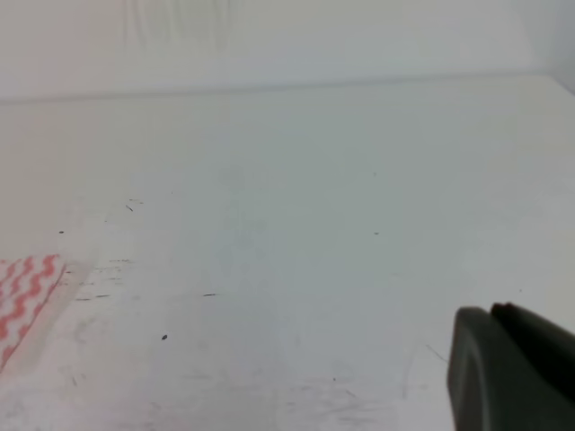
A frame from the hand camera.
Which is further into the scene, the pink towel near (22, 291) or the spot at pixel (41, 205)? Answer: The spot at pixel (41, 205)
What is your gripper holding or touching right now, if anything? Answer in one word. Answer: Nothing
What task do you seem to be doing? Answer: It isn't clear from this photo, which shows mostly a bare, scuffed white surface with a patterned cloth-like item at its edge.
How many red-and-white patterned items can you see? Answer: Just one
